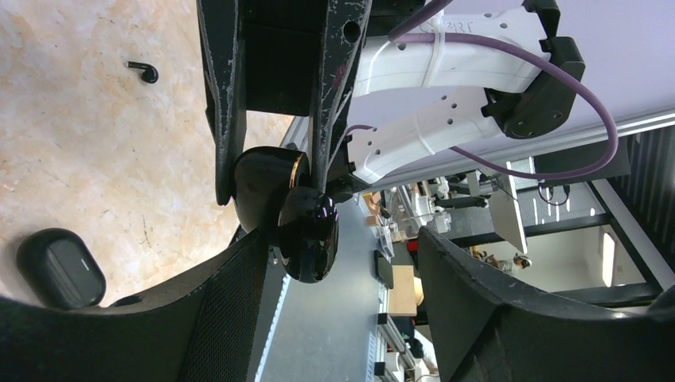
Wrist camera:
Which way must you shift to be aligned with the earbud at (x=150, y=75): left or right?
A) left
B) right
A
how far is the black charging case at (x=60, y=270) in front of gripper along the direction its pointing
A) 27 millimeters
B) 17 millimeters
A
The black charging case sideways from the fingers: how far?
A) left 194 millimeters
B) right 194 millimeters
A
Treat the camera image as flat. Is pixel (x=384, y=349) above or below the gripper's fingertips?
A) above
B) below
B
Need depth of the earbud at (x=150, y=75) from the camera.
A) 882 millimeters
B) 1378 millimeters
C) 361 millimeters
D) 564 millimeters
C
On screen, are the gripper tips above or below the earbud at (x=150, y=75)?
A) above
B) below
B
